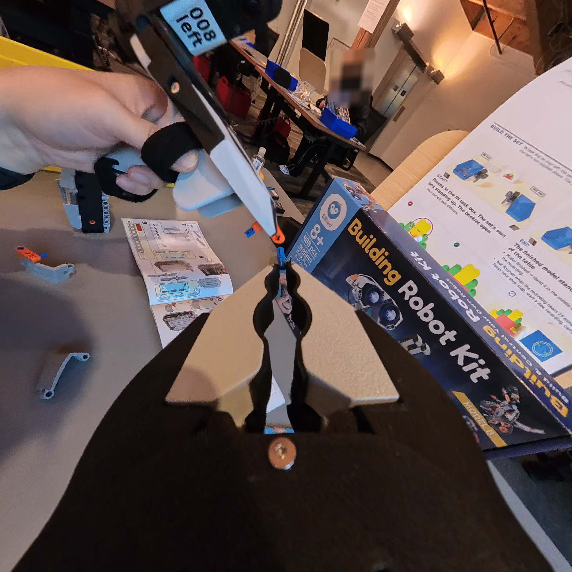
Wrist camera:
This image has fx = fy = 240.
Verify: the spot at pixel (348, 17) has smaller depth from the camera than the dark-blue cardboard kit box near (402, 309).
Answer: No.
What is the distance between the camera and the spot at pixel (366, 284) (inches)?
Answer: 11.1 inches.
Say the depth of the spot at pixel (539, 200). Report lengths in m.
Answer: 0.286 meters.
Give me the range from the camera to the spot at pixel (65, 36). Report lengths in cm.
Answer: 125.9 centimeters.
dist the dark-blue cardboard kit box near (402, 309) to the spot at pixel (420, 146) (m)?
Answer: 0.264 meters.
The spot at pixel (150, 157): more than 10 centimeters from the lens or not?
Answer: Yes.
